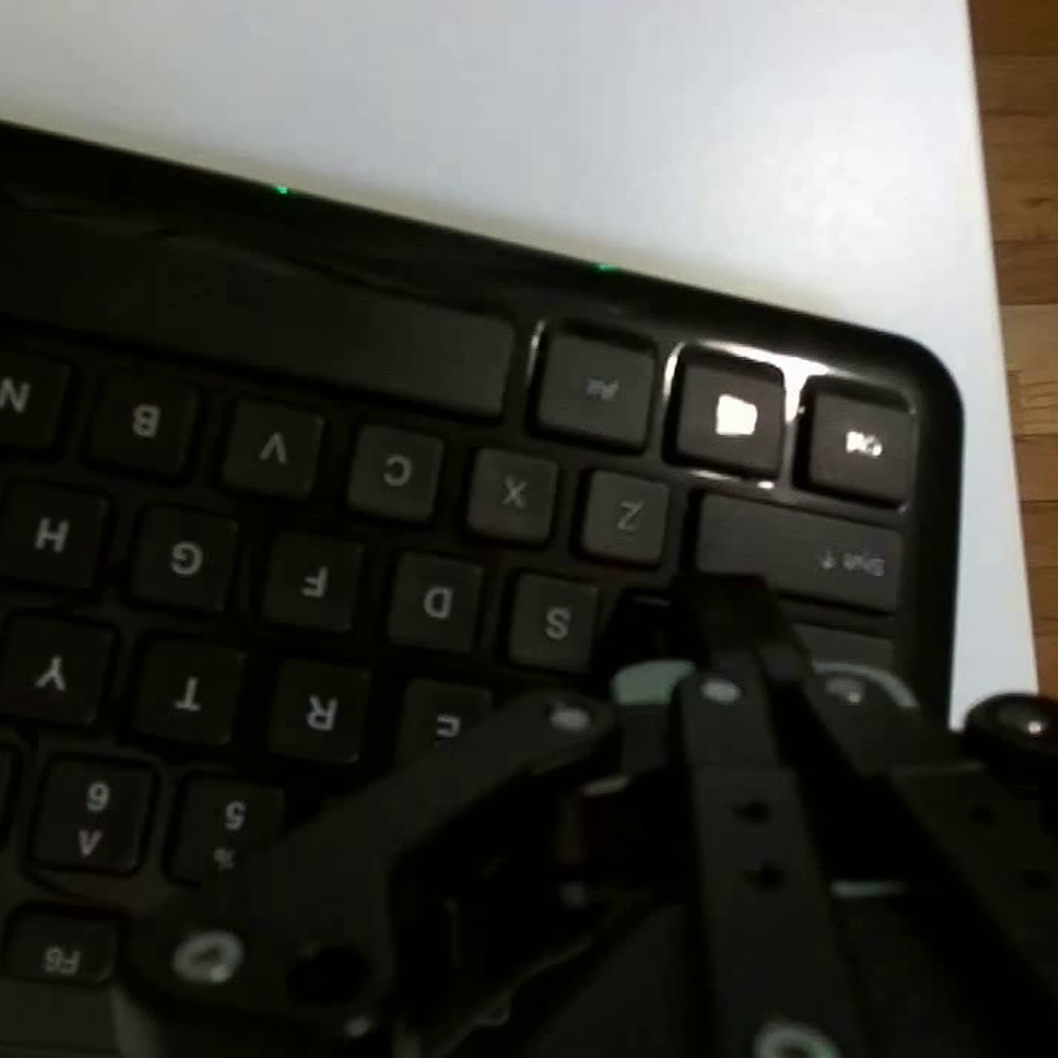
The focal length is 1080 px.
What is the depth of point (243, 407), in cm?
16.6
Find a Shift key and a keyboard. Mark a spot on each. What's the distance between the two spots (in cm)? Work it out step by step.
Shift key: at (825, 560), depth ≈ 18.1 cm
Keyboard: at (132, 472), depth ≈ 16.2 cm
Gap across the image ≈ 11.0 cm
Depth gap = 18.1 - 16.2 = 1.9 cm
Total distance = √(gap across the image² + depth gap²) = √(11.0² + 1.9²) = 11.2 cm
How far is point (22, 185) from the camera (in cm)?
16.6
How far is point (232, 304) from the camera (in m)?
0.168
